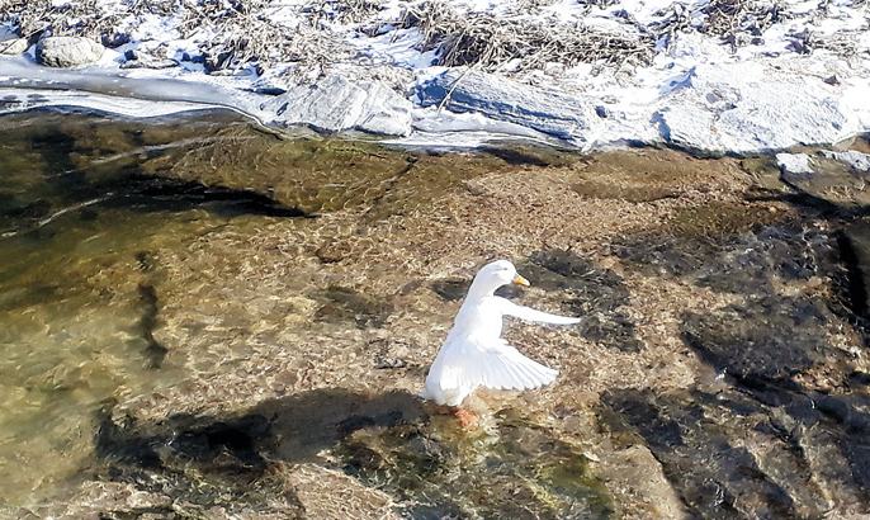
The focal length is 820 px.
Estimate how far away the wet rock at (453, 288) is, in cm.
525.4
